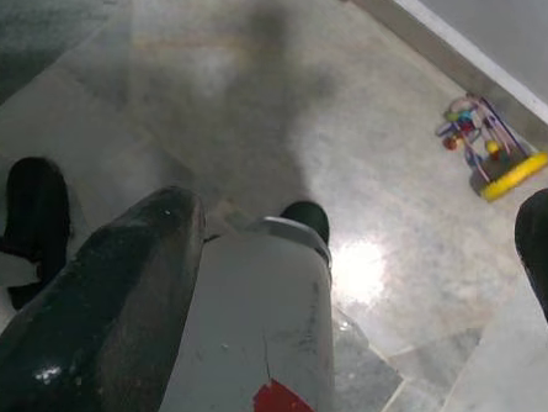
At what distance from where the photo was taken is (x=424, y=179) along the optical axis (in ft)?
2.02

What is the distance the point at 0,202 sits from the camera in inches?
26.25

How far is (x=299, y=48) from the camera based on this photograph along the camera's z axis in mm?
622

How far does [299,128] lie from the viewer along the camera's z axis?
628 mm

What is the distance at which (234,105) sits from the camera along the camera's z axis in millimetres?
634

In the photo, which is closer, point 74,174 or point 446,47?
point 446,47

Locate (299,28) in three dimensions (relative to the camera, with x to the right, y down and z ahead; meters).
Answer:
(0.033, -0.224, 0.621)

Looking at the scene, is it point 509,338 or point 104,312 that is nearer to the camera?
point 104,312

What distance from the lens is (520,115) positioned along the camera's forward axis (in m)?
0.55

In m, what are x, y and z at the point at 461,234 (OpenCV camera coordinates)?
(0.238, 0.037, 0.616)

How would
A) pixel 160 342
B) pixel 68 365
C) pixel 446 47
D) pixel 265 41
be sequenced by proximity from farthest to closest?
pixel 265 41
pixel 446 47
pixel 160 342
pixel 68 365

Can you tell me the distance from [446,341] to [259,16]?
0.48 meters

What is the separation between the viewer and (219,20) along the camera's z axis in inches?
24.81

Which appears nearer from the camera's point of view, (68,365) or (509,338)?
(68,365)

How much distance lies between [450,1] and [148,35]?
1.224ft

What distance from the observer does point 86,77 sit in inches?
25.55

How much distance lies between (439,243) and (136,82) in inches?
17.18

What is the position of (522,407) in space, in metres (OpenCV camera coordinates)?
(0.320, 0.259, 0.625)

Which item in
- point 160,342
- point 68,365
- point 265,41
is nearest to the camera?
point 68,365

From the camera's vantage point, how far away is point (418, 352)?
0.63m

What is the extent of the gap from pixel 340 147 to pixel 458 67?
0.17 meters

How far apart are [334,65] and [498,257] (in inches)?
12.58

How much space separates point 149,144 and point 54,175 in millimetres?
121
